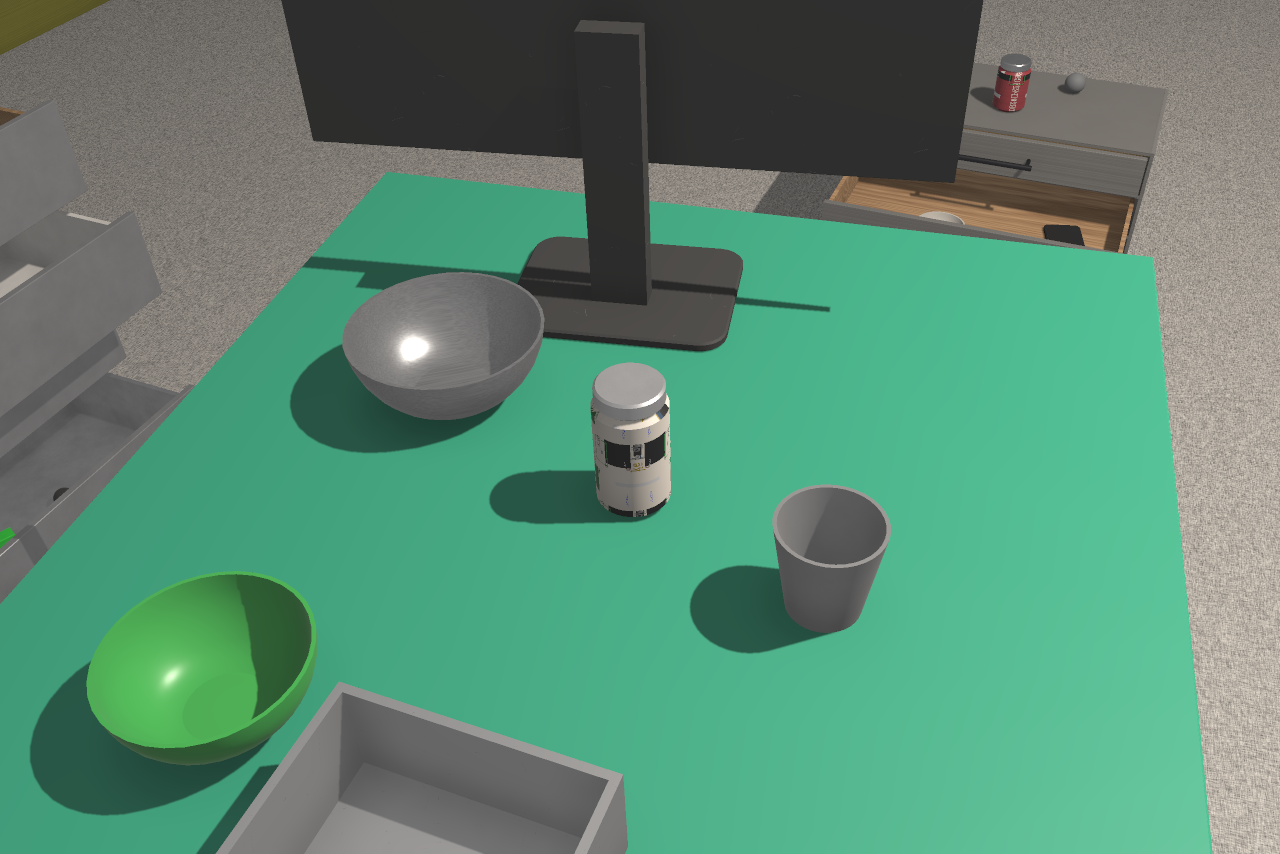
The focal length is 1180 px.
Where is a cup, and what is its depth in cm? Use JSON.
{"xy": [833, 540], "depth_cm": 86.6}
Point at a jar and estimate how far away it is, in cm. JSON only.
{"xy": [631, 439], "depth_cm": 88.0}
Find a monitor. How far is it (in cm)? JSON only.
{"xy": [641, 111], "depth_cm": 102.0}
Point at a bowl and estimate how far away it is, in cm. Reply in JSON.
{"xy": [445, 343], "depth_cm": 110.5}
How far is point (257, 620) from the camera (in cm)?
83.6
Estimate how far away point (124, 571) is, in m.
0.91
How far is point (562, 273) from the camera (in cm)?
119.7
